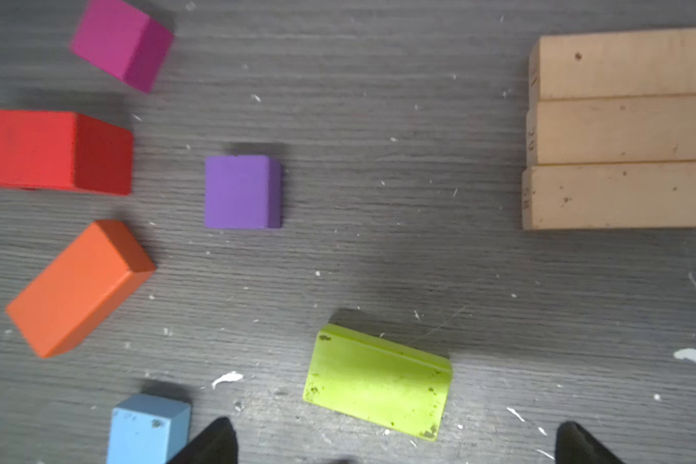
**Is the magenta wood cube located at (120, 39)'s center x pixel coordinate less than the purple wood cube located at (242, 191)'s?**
yes

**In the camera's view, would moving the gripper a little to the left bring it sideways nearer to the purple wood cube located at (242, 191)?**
yes

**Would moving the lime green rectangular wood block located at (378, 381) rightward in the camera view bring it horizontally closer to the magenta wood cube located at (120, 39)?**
no

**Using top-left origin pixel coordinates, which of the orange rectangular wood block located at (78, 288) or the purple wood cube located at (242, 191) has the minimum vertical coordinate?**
the purple wood cube

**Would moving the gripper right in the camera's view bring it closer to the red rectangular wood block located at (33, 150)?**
no

